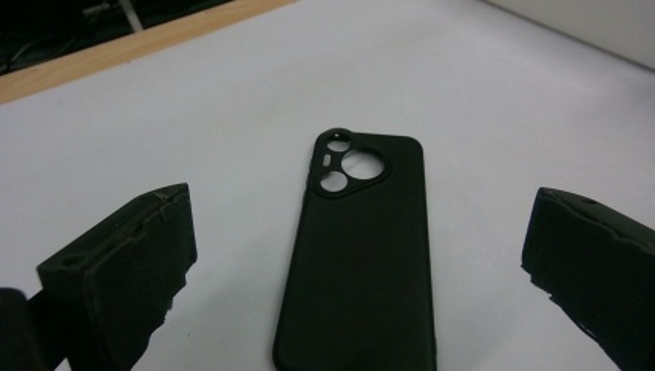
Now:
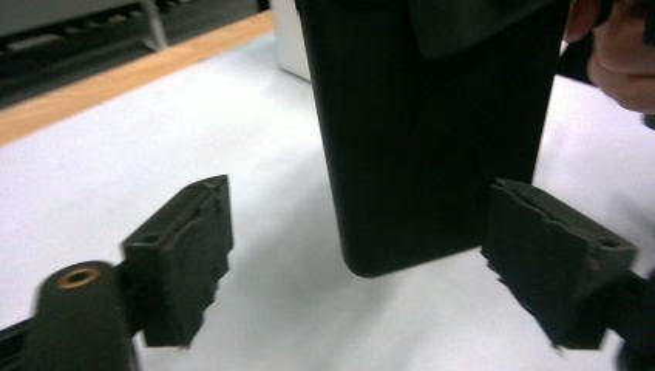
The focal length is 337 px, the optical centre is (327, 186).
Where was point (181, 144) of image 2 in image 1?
[366, 35]
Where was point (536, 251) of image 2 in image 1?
on the gripper
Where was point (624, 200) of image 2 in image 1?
out of view
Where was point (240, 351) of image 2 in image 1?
[437, 177]
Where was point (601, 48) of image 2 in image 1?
out of view
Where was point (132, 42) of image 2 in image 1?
out of view
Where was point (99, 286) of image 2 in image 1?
on the gripper
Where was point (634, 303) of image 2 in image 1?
on the gripper
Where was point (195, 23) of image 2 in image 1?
out of view
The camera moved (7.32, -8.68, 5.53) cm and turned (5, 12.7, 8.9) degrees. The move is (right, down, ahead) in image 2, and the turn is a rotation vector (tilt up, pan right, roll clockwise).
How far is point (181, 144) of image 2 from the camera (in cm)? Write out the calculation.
Match in image 1: (366, 35)
Lens distortion: small
Without the rotation = (366, 35) rotated by (-5, -12.7, -8.9) degrees = (270, 70)
Parallax in x = 270 − 181 = 89 px
Pixels from centre = 270 − 327 = -57 px
Depth = (focal length × move right − pixels from centre × move ahead) ÷ parallax = (337 × 7.32 − (-57) × 5.53) ÷ 89 = (2466.84 − (-315.21)) ÷ 89 = 2782.05 ÷ 89 = 31.3 cm
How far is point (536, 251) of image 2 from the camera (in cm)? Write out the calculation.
Match in image 1: it moves with the camera, so can't triangulate
Depth ≈ 8.4 cm
